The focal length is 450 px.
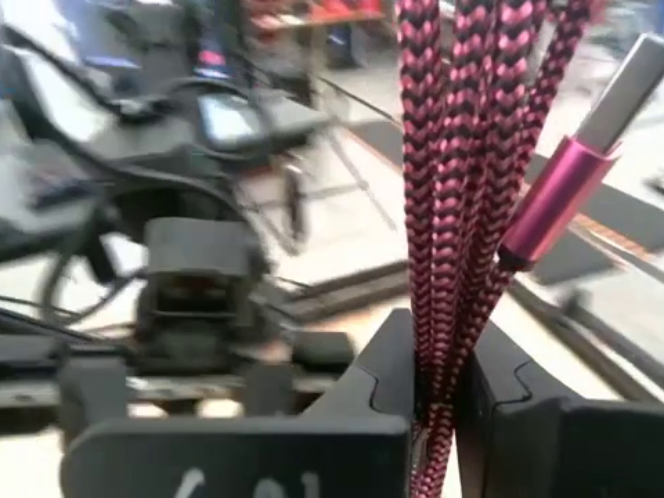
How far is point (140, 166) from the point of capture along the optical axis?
268mm

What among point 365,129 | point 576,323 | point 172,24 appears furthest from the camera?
point 365,129

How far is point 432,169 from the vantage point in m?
0.07

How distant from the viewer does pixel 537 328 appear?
0.56 m

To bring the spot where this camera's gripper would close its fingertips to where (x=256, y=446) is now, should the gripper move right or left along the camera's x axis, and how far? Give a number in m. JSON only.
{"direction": "left", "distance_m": 0.027}

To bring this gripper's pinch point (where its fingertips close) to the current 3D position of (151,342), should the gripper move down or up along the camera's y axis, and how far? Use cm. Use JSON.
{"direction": "down", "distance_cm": 2.7}

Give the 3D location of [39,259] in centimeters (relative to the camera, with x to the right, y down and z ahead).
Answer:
(-51.0, 1.8, 82.9)

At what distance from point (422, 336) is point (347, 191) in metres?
3.05

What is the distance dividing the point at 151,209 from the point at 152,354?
93 mm

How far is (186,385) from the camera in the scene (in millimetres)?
233

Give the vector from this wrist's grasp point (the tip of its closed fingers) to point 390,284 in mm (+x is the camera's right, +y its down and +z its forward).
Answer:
(67, 33, 546)

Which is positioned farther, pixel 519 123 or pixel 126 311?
pixel 126 311

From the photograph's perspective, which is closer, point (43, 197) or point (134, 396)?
point (134, 396)

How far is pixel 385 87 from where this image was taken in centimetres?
505.1

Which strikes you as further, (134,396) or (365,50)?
(365,50)

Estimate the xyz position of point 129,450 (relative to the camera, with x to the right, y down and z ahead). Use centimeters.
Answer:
(-1.5, 1.5, 3.5)

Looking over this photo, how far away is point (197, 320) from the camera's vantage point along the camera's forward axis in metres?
0.23

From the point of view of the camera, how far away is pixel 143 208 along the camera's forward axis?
0.28 meters

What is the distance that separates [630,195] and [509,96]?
10.504 feet

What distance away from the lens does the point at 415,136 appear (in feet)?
0.22

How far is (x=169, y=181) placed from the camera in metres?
0.27

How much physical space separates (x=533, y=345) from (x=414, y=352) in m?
0.53

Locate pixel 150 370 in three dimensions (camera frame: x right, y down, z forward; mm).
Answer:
(-89, 59, 228)

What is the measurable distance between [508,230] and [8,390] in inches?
9.12

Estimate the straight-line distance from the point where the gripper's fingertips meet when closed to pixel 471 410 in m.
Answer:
0.04

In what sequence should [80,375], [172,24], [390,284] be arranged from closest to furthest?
[80,375], [172,24], [390,284]
